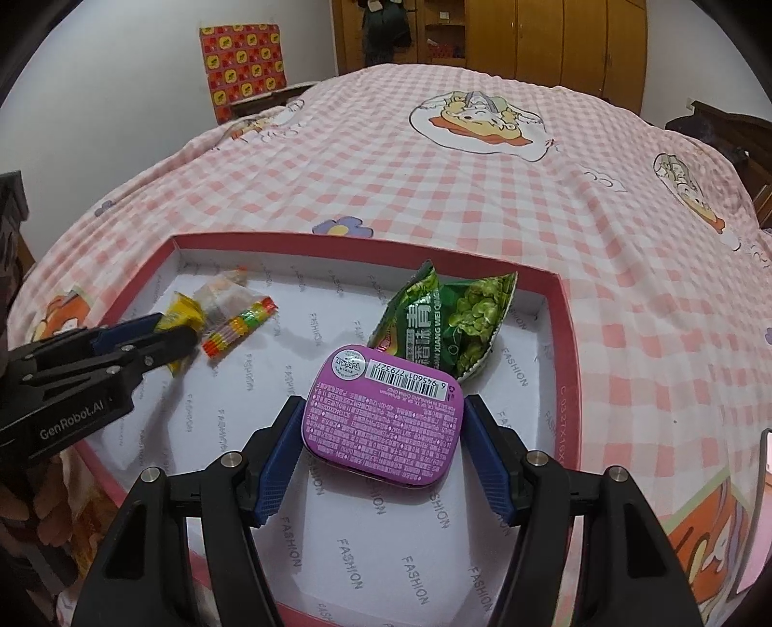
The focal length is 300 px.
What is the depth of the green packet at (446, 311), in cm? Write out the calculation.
True span ≈ 4.6 cm
Edge pixels: (397, 293), (497, 330)
Span in the image = sqrt((497 - 397)^2 + (330 - 293)^2) = 107 px
Depth = focal length * true span / span in the image = 300 * 4.6 / 107 = 12.9 cm
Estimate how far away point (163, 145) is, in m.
1.096
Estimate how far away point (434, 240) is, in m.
0.212
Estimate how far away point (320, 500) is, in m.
0.104
